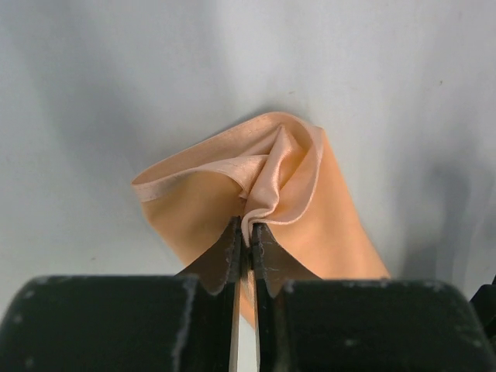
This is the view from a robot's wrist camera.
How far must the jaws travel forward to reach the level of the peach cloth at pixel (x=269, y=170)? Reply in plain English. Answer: For the fingertips to be even with the peach cloth at pixel (x=269, y=170), the arm must advance 1.7 centimetres.
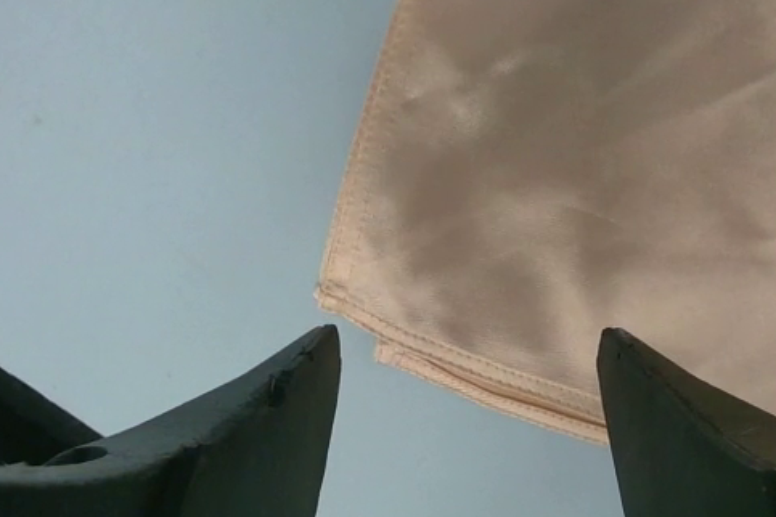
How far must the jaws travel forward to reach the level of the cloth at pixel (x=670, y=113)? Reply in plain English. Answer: For the fingertips to be even with the cloth at pixel (x=670, y=113), the arm must advance 6.1 centimetres.
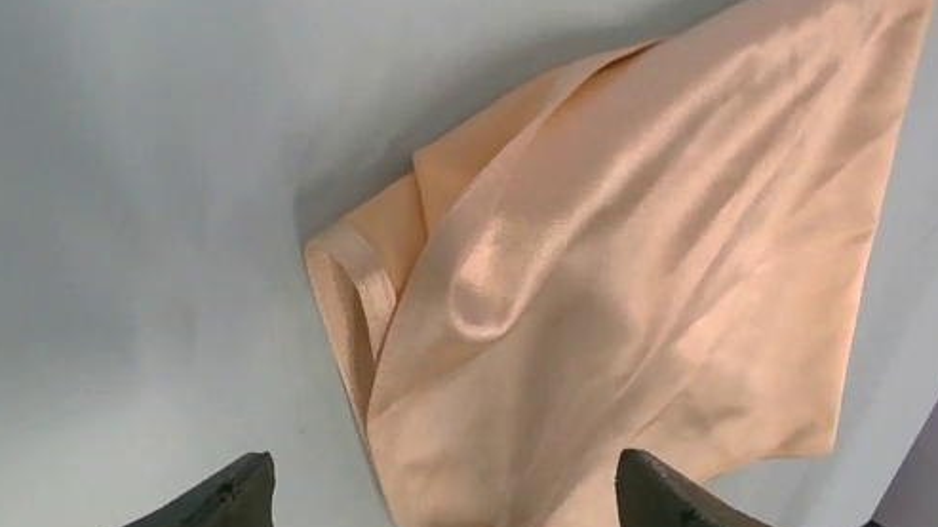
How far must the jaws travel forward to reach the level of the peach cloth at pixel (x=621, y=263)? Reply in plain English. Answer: For the fingertips to be even with the peach cloth at pixel (x=621, y=263), the arm must advance 9.9 centimetres.
